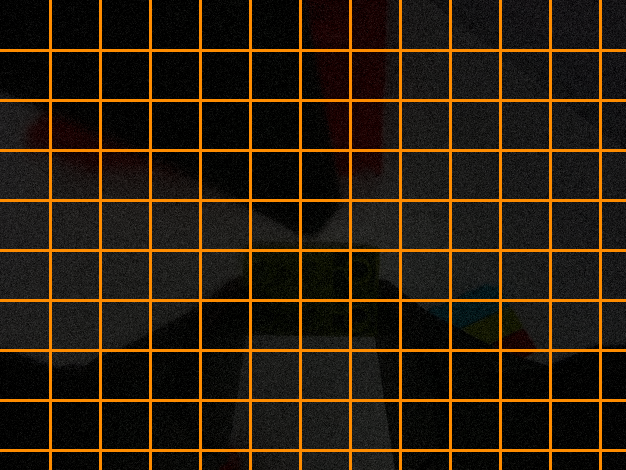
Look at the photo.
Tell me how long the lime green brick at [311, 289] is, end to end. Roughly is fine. approximately 2 inches
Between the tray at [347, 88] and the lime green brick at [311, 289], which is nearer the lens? the lime green brick
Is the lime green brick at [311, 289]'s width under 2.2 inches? yes
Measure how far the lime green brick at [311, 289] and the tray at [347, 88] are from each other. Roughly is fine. approximately 13 inches
